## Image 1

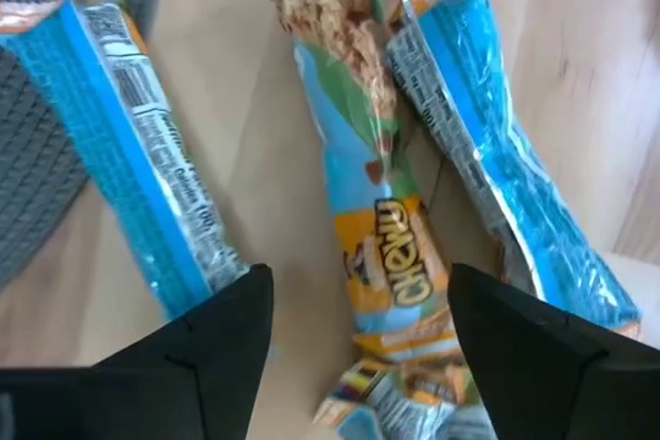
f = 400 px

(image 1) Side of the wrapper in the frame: left.
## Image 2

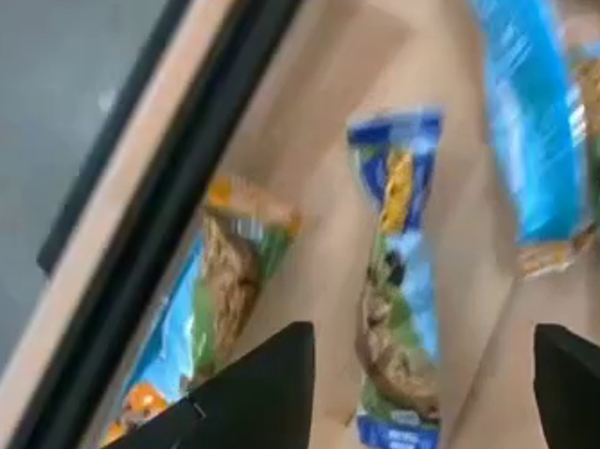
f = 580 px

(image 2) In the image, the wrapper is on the right.
